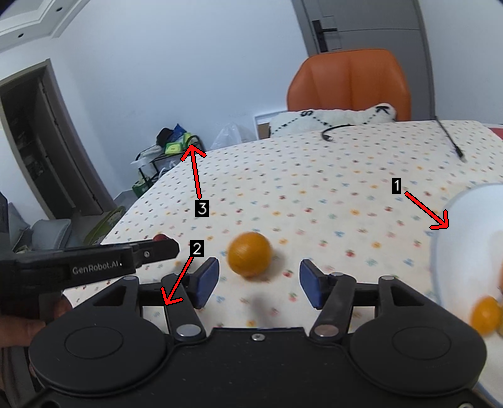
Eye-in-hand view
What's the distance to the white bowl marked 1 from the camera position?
about 13.4 centimetres
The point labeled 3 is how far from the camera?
about 179.1 centimetres
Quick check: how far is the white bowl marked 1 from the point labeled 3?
about 185.9 centimetres
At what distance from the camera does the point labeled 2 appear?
about 7.0 centimetres
